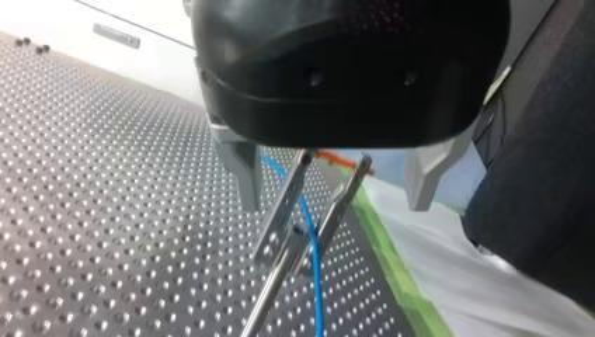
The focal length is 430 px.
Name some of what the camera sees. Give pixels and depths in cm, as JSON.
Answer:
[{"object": "clip", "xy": [281, 225], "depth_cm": 18.8}]

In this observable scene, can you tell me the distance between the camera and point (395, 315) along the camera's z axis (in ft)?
1.351

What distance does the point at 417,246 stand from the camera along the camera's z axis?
2.023 feet

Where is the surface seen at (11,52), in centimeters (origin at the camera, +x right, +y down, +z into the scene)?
(-42.6, -18.9, 62.4)

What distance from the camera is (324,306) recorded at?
37.5 centimetres

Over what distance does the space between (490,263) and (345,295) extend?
18.34 inches

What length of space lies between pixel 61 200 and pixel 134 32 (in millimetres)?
916

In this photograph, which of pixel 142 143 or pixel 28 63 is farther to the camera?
pixel 28 63

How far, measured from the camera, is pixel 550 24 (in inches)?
44.38

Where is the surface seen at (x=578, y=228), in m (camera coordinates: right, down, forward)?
(0.459, 0.077, 0.710)

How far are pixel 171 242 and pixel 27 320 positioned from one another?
137 millimetres

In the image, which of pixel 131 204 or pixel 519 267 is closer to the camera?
pixel 131 204

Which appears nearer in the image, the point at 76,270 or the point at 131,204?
the point at 76,270

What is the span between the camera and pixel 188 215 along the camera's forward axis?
419mm

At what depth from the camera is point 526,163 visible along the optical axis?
802 mm

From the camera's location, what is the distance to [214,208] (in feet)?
1.486

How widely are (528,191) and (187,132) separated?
61.0 centimetres

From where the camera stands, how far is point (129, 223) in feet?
1.195
